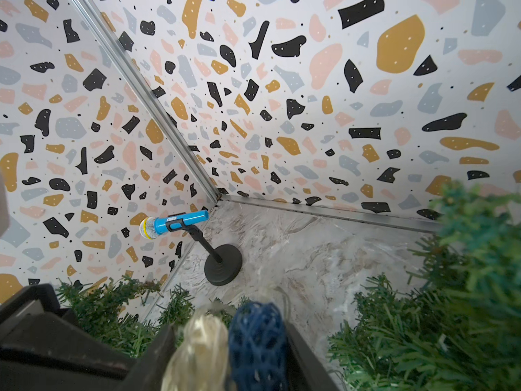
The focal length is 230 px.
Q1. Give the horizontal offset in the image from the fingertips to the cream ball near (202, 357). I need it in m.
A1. 0.01 to the left

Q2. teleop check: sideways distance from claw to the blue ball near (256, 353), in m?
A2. 0.01 to the right

